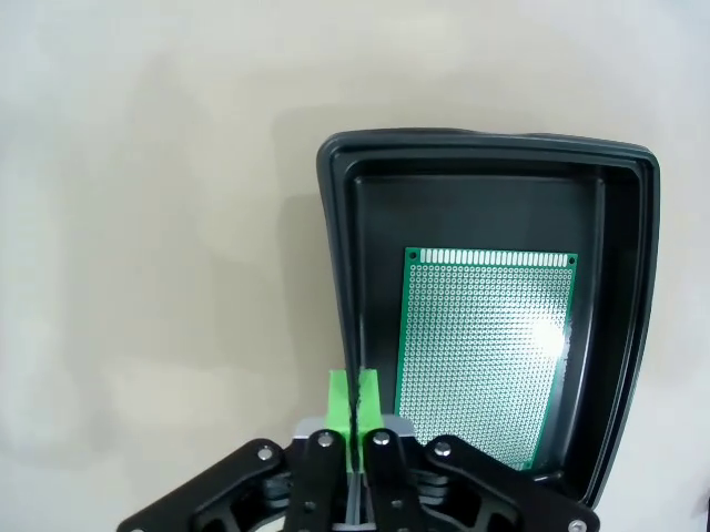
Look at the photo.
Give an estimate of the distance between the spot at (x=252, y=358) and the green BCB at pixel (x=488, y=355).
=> 0.105 meters
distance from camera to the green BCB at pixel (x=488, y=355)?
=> 0.171 meters
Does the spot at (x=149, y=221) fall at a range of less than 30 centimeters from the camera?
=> yep
